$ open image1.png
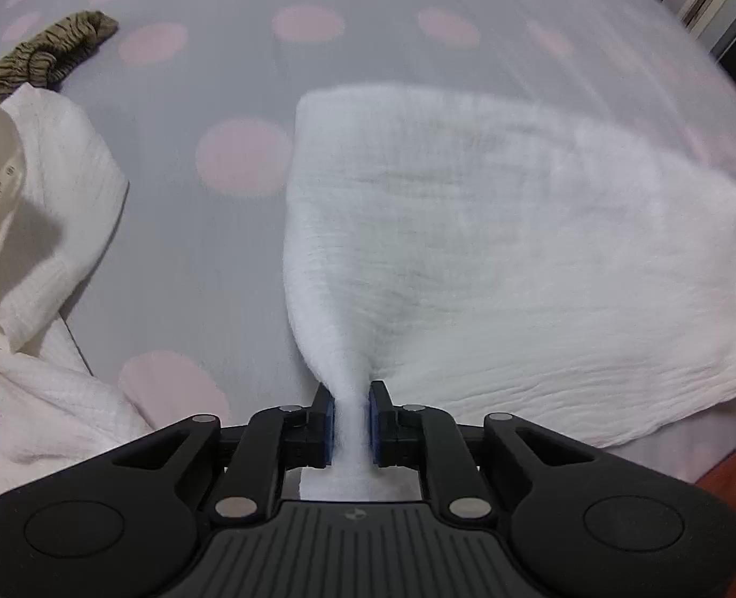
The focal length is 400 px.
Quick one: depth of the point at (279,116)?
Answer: 242 millimeters
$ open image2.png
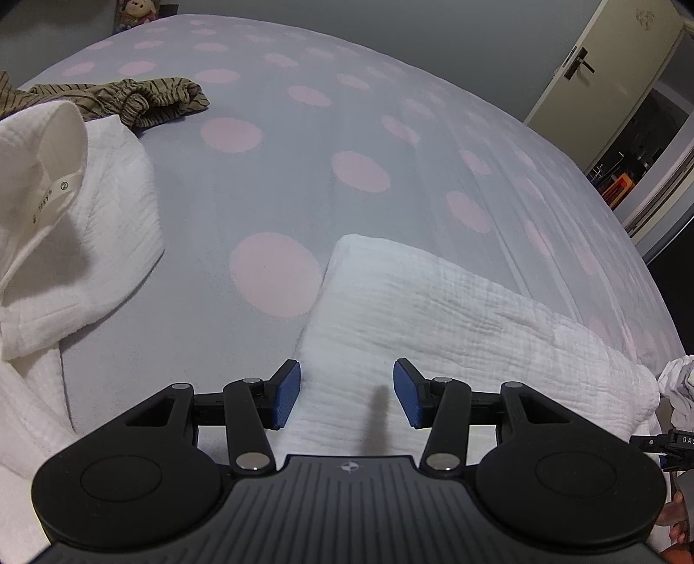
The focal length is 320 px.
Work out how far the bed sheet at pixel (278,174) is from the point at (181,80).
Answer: 170 millimeters
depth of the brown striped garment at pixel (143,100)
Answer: 220 millimeters
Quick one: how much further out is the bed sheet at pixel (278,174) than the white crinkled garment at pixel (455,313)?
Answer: 46 millimeters
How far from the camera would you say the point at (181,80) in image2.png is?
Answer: 257 millimeters
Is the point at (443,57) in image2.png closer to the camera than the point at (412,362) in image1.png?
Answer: no
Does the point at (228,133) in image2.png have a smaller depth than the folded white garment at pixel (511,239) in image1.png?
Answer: no
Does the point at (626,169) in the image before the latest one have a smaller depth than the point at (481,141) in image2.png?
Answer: yes
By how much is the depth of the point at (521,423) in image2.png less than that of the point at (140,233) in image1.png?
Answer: 136 millimeters
